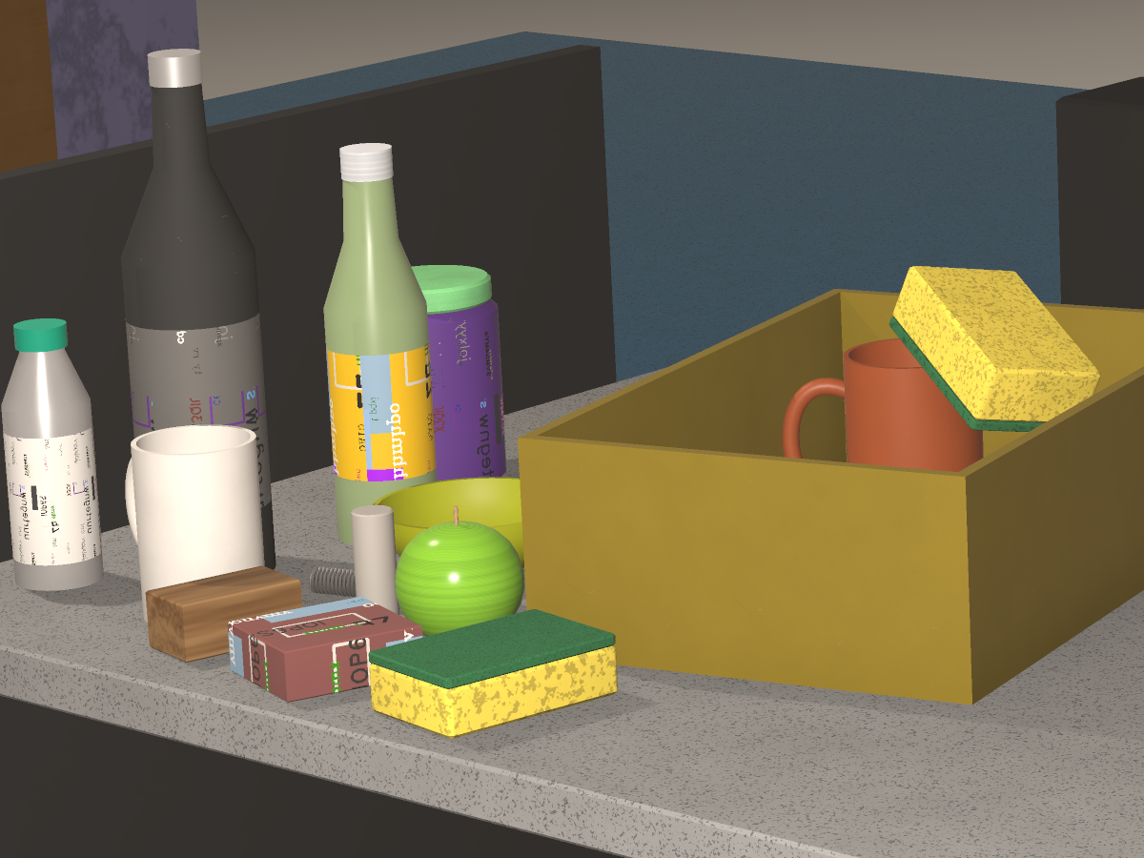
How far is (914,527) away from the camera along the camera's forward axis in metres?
2.46

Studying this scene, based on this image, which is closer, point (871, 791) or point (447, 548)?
point (871, 791)

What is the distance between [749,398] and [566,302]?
70.8cm

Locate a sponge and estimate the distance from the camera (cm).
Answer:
(493,673), 246.0 cm

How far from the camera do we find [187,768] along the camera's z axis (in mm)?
3264

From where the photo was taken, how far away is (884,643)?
248.2 cm

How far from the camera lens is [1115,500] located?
102.77 inches

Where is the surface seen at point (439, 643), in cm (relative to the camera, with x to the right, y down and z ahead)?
(-6.9, 11.1, 250.5)

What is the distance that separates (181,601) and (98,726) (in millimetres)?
609

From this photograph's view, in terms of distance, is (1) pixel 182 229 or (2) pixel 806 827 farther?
(1) pixel 182 229

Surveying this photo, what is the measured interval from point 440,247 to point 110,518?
0.34 m

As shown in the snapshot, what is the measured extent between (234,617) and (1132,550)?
0.49 m

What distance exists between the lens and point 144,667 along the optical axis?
2.60 meters

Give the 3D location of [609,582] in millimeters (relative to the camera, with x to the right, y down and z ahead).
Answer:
(20, 81, 2555)

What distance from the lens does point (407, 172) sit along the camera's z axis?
131.56 inches

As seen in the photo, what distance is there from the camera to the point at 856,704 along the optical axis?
2477 mm

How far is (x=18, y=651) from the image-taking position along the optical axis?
2.65 m
